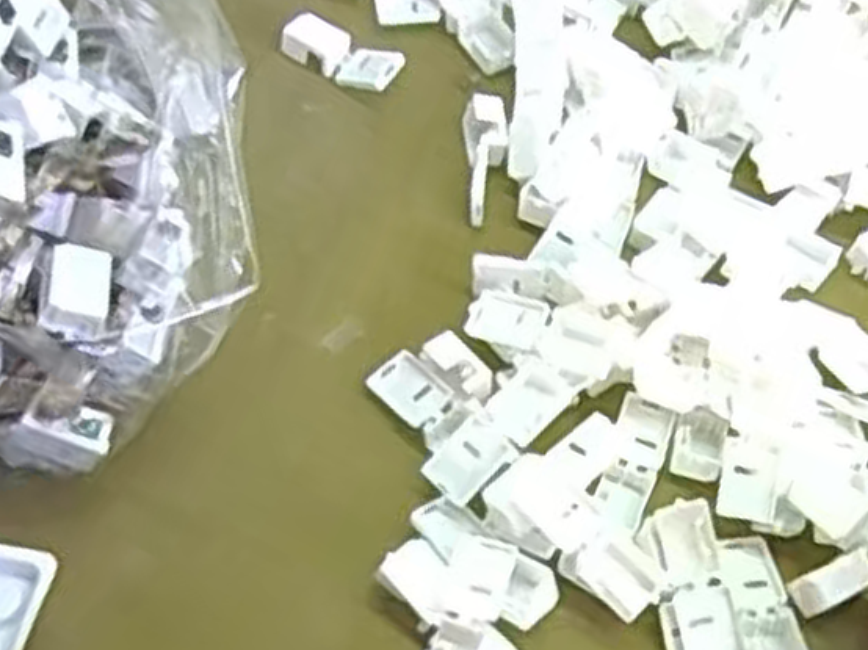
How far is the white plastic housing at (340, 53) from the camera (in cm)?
51.1
